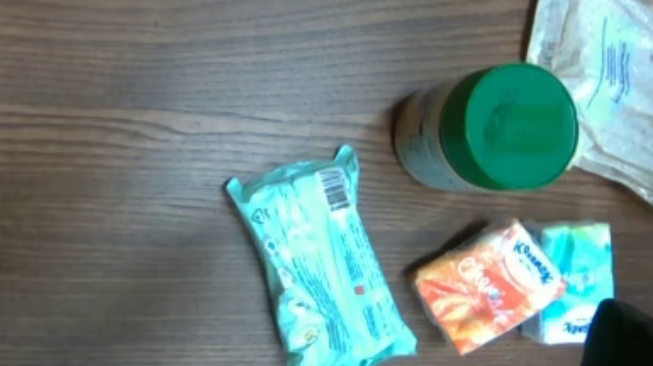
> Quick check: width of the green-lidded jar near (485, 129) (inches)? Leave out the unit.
2.4
